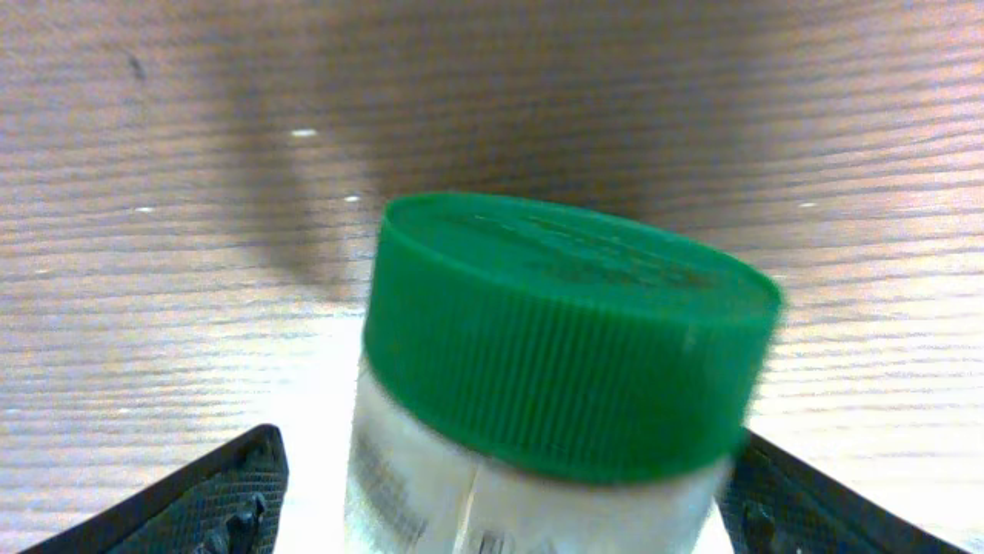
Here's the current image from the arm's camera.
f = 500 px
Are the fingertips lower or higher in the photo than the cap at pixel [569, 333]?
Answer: Lower.
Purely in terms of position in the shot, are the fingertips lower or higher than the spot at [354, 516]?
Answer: Higher.
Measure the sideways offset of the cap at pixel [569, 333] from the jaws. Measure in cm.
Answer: 1.1 centimetres to the right.
